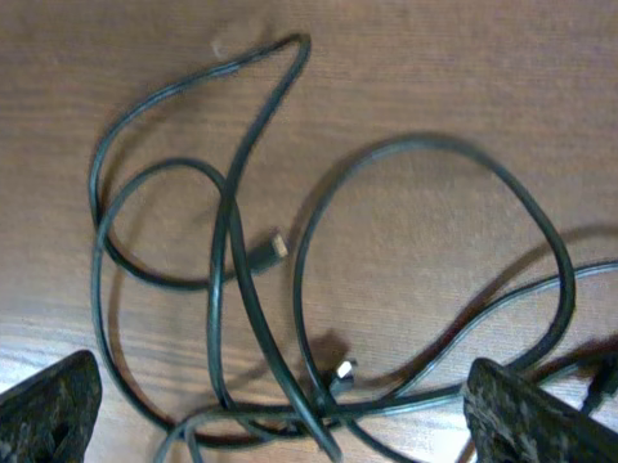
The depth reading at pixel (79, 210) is 27.2cm.
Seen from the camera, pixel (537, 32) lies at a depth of 24.3cm.
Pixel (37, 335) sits 27.9cm from the camera.
